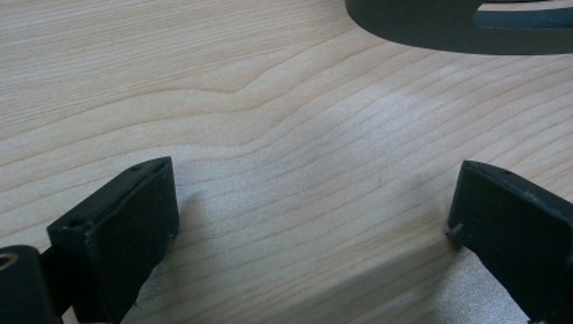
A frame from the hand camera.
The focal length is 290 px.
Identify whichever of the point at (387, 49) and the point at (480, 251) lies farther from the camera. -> It would be the point at (387, 49).
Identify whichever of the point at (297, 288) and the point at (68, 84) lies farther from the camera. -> It would be the point at (68, 84).
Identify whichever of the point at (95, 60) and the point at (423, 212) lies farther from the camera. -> It would be the point at (95, 60).
